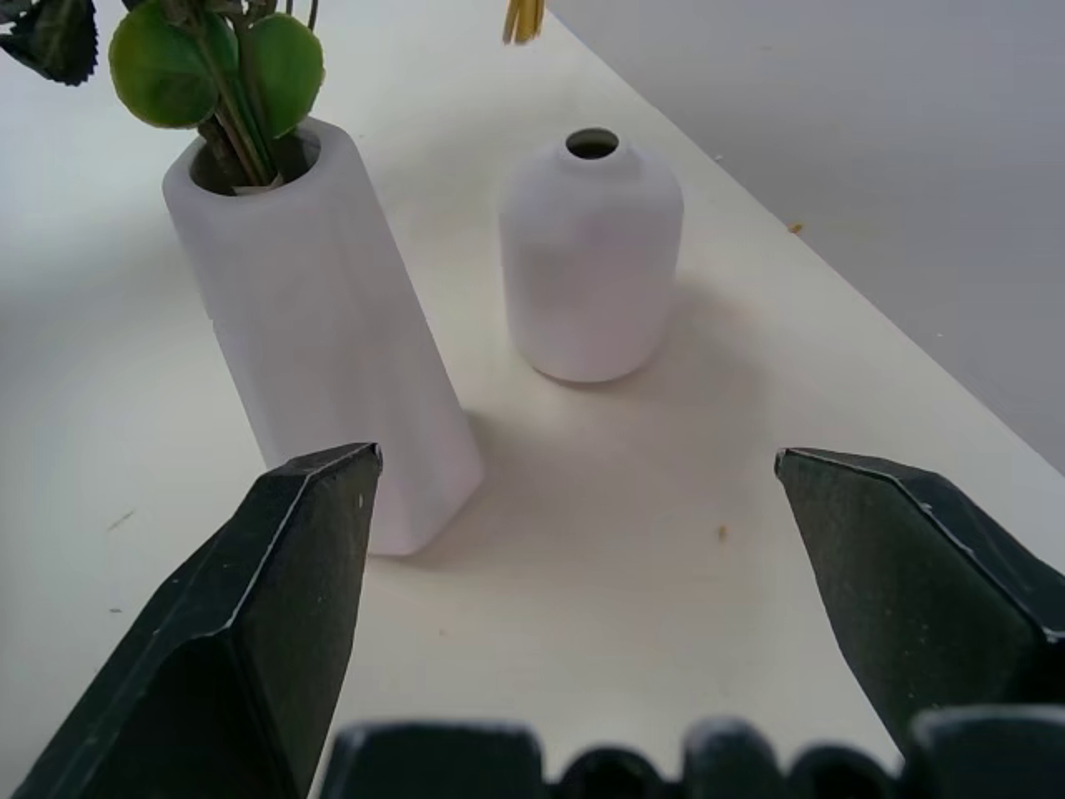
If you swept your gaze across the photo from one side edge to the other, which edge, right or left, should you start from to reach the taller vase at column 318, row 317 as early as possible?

Left

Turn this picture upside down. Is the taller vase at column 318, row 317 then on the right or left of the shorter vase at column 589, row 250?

Right

